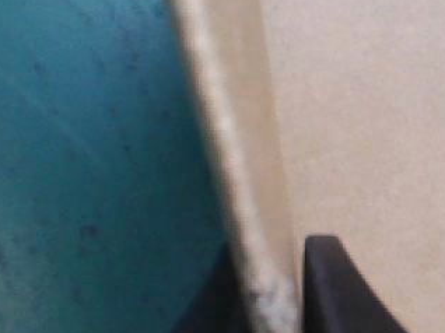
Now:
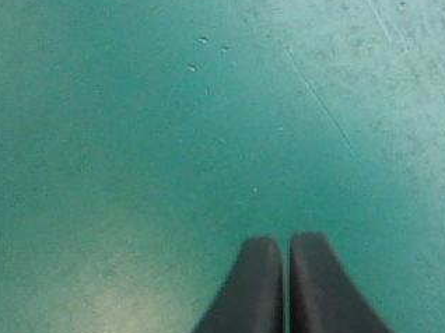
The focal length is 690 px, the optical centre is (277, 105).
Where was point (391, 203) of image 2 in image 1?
out of view
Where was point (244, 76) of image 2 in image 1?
out of view
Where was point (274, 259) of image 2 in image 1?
on the gripper
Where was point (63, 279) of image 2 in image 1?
out of view
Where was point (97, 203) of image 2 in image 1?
out of view
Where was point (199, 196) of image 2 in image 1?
out of view
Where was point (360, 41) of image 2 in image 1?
out of view
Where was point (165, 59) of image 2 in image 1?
out of view
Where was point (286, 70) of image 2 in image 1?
out of view
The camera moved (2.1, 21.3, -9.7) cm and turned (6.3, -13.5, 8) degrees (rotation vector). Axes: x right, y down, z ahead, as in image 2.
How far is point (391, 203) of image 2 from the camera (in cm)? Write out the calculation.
In image 1: out of view, so can't triangulate
Depth ≈ 29.6 cm
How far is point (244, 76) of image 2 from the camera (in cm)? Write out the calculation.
In image 1: out of view, so can't triangulate
Depth ≈ 30.7 cm
